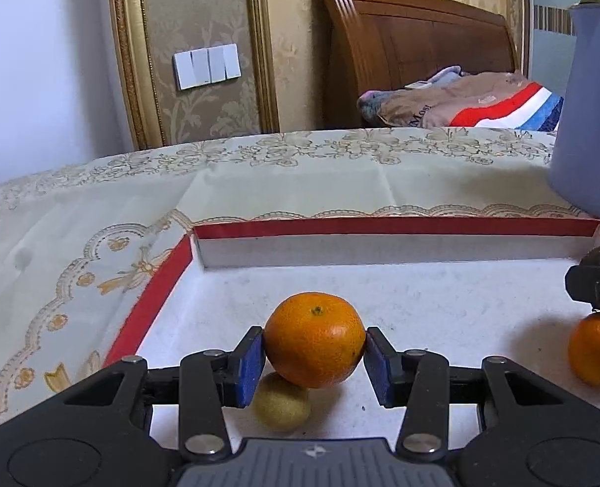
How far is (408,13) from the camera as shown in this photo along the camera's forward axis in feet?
3.831

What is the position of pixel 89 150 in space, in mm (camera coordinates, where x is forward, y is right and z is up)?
(755, -496, 220)

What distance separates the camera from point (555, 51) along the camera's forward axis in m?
2.438

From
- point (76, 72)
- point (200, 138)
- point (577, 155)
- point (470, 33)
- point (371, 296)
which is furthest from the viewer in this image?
point (470, 33)

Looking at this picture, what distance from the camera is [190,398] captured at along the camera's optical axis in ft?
0.251

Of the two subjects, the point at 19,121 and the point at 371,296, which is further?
the point at 19,121

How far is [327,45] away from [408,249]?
104.6 cm

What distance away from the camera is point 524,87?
4.438ft

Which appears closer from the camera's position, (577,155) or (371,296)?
(371,296)

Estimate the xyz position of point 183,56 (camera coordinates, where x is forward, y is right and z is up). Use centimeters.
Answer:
(74.2, -26.8, 42.8)

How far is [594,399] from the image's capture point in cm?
13.6

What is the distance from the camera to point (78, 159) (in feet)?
2.435

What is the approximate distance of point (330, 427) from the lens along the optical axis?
15.5 centimetres

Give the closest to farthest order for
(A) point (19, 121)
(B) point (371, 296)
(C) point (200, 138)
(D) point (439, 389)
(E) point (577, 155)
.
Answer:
1. (D) point (439, 389)
2. (B) point (371, 296)
3. (E) point (577, 155)
4. (A) point (19, 121)
5. (C) point (200, 138)

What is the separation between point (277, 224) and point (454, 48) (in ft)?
5.312

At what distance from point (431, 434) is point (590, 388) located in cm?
15.8

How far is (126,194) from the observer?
1.309ft

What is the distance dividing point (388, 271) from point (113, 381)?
19.3 cm

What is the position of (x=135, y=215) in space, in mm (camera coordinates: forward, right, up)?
(353, -169, 29)

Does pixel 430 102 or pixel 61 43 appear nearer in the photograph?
pixel 61 43

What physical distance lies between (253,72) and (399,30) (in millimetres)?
630

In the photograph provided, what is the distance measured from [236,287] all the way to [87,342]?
0.110 metres

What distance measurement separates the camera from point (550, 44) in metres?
2.435
